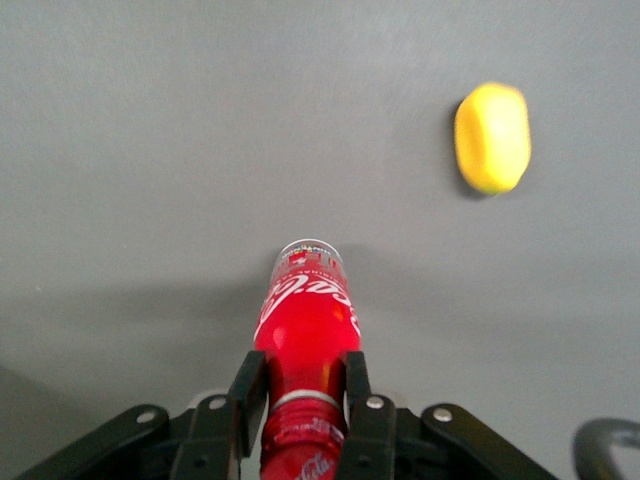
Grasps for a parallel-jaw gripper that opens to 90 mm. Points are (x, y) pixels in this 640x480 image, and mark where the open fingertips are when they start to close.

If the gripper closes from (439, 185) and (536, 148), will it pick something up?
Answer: Yes

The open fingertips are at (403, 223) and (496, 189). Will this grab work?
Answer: No

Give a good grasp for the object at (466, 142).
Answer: [[435, 166], [532, 133]]

